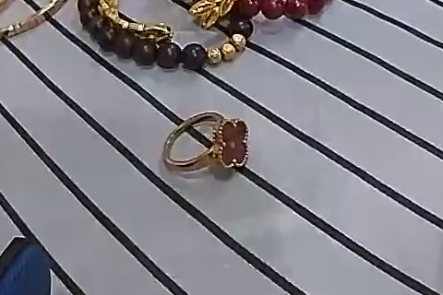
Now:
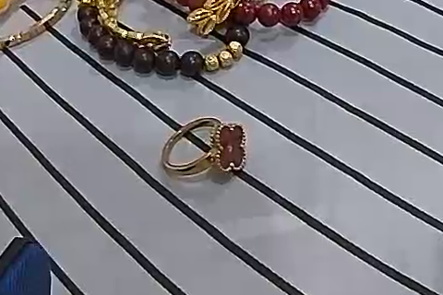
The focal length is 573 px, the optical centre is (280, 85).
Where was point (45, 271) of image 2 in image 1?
[46, 270]
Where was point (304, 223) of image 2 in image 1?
[306, 221]
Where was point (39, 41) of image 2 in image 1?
[38, 32]
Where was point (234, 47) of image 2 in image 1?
[237, 40]
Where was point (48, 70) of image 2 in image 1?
[47, 61]
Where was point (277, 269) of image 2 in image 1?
[280, 269]
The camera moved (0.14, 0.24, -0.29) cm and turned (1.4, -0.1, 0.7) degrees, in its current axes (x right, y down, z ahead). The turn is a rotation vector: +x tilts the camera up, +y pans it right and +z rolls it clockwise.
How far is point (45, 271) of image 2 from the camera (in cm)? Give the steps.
Same point in image 1: (46, 270)
Lens distortion: too large to triangulate
Estimated depth ≈ 11.4 cm
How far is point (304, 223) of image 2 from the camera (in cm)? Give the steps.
Same point in image 1: (306, 221)
Lens distortion: small
Without the rotation = (306, 221) rotated by (-1.4, 0.1, -0.7) degrees = (309, 236)
Disparity in y = 236 - 223 = 13 px
Pixels from centre = 236 - 85 = 151 px
Depth = (focal length × move down - pixels from centre × move ahead) / disparity = (573 × 0.24 - 151 × (-0.29)) / 13 = (137.52 - (-43.79)) / 13 = 181.31 / 13 = 13.9 cm
